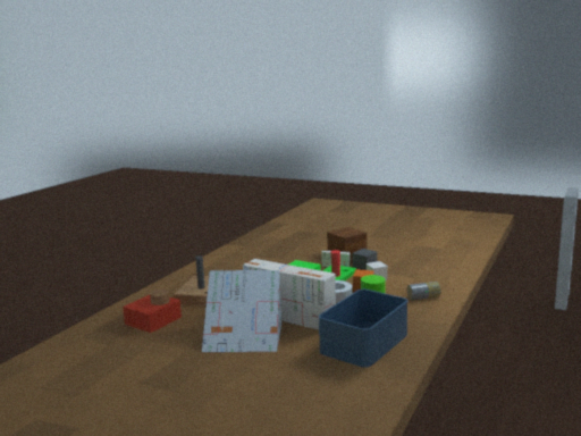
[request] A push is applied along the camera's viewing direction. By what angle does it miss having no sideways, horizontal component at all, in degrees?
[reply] 75°.
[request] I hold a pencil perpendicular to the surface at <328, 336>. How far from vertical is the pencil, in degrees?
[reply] 90°.
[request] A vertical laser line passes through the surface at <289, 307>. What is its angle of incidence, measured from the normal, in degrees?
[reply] 90°.
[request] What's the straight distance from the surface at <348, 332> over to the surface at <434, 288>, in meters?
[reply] 0.261 m.
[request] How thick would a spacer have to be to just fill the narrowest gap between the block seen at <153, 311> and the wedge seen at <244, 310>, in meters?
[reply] 0.061 m.
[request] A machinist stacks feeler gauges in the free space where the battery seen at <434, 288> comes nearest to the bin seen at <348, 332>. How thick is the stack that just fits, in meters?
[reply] 0.106 m.
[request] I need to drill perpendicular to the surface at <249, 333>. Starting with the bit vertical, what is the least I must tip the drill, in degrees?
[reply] 43°.
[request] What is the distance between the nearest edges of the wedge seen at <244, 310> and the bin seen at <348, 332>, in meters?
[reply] 0.060 m.
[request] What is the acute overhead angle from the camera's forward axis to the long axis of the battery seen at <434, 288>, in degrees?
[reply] 78°.
